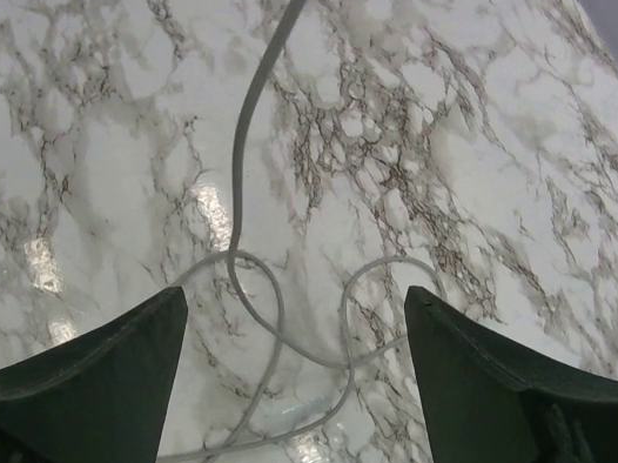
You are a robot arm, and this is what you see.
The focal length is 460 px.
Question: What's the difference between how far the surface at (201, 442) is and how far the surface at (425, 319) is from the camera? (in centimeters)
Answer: Around 21.6cm.

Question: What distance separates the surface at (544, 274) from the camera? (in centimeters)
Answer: Around 43.2cm.

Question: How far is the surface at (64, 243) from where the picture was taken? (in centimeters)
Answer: Around 36.4cm.

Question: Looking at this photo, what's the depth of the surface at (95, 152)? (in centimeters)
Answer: Around 39.1cm.

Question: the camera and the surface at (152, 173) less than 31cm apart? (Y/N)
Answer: N.

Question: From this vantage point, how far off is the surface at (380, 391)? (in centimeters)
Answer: Around 37.2cm.

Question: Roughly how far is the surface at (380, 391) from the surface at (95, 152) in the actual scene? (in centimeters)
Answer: Around 31.0cm.

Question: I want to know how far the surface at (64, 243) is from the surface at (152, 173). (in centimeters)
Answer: Around 9.0cm.

